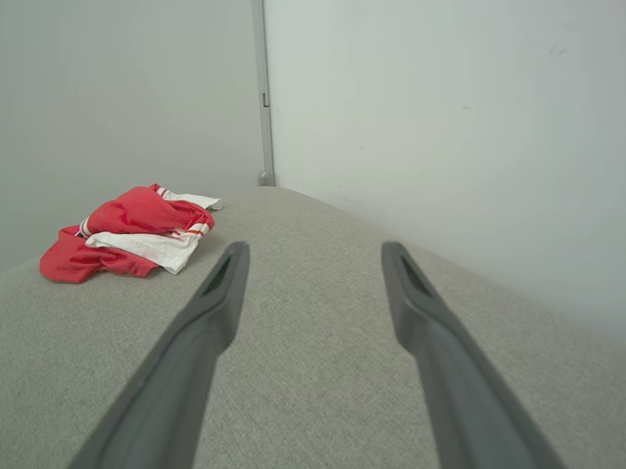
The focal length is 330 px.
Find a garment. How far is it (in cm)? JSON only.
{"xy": [150, 214], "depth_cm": 41.9}
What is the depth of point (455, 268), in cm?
43.3
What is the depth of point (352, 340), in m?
0.30
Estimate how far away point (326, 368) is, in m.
0.28
